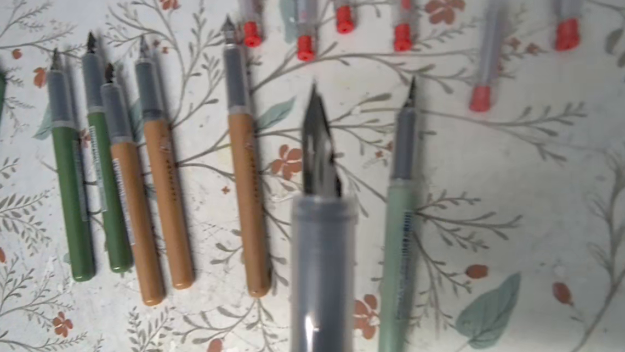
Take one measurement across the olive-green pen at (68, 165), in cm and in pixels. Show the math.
True span ≈ 12.1 cm
Edge pixels: (53, 52), (85, 280)
Span in the image = √((85 - 53)² + (280 - 52)²) = 230 px
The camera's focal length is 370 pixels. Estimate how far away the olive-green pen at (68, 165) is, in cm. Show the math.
Depth = focal length · true span / span in the image = 370 · 12.1 / 230 = 19.5 cm
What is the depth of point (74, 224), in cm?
20.3
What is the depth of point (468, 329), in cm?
15.2
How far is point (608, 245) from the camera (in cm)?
13.8
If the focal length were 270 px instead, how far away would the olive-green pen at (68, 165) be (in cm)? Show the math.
Depth = focal length · true span / span in the image = 270 · 12.1 / 230 = 14.2 cm
